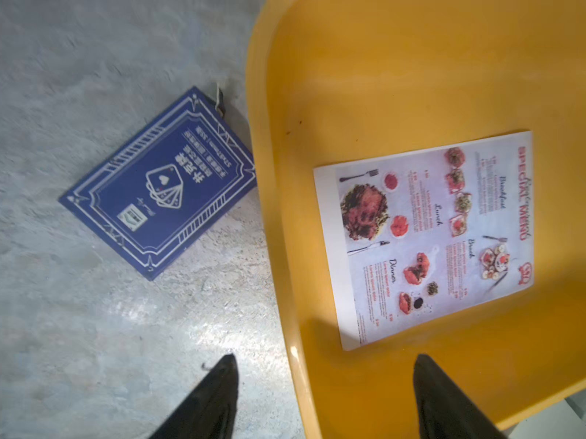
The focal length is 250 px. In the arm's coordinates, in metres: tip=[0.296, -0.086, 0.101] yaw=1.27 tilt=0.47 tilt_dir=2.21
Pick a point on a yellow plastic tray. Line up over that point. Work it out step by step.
Yellow plastic tray: at (387, 77)
Where the gripper would land: (289, 283)
Error right in the picture: about 0.070 m
Error up in the picture: about 0.141 m
Picture right, in the arm's axes = (cos(yaw), sin(yaw)) = (cos(1.27), sin(1.27)) = (0.296, 0.955)
Picture up, in the arm's axes = (-sin(yaw), cos(yaw)) = (-0.955, 0.296)
Move = error right * picture right + error up * picture up = 0.070 * (0.296, 0.955) + 0.141 * (-0.955, 0.296) = (-0.114, 0.109) m
Goal = tip + move = (0.296, -0.086) + (-0.114, 0.109) = (0.182, 0.023) m
Distance to move = sqrt((-0.114)^2 + 0.109^2) = 0.158 m
Lined up before the move (within 0.02 m)? 0.158 >= 0.02, so no
